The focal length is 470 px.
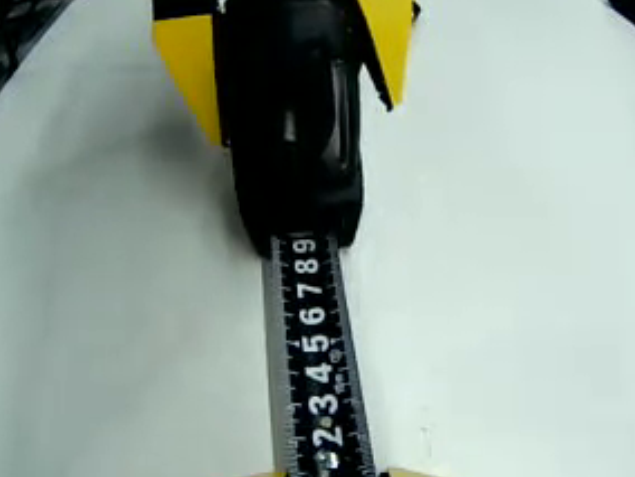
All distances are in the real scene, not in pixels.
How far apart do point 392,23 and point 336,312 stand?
0.097 meters

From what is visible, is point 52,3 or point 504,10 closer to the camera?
point 504,10

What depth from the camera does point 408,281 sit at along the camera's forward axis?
0.168m

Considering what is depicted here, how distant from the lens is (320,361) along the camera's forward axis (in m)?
0.137

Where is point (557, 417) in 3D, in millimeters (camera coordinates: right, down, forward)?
(77, 57, 131)

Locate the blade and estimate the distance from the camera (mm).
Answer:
[316,352], 139 mm

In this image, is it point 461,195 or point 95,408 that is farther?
point 461,195

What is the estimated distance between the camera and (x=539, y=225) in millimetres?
184

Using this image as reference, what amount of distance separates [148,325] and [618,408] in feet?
0.545

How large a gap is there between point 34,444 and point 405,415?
0.402 feet

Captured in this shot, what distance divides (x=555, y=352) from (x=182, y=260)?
14.1 centimetres

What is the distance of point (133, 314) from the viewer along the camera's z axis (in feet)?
0.527

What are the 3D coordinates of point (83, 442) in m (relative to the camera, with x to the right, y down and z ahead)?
(-0.075, 0.064, 0.129)

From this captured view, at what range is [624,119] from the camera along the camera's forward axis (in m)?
0.240

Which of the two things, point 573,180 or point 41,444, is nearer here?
point 41,444

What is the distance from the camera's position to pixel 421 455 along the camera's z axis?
126 millimetres

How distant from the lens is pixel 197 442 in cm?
13.1

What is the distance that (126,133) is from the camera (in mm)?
233
